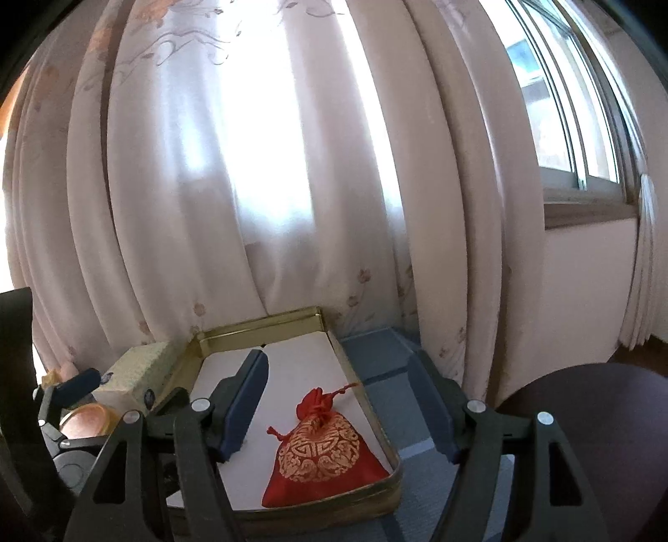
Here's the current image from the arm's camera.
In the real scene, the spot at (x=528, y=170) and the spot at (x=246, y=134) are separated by 36.3 cm, point to point.
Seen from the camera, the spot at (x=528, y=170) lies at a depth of 23.4 cm.
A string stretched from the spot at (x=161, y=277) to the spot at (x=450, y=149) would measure 37.6 cm.
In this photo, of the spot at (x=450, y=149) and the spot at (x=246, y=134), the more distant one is the spot at (x=246, y=134).
